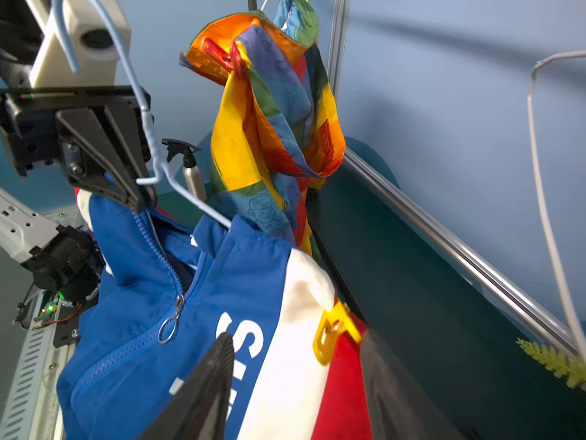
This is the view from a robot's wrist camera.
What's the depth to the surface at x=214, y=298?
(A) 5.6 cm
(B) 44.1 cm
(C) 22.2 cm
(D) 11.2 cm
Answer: C
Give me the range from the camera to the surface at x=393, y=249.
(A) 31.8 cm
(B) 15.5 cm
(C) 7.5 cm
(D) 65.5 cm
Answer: D
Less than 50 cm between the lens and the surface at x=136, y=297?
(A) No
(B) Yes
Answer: B
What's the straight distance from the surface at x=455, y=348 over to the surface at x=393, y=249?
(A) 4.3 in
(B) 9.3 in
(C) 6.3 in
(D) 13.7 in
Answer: B
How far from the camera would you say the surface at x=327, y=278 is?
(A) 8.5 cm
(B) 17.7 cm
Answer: B
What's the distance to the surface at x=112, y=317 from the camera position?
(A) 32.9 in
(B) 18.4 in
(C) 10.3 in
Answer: C
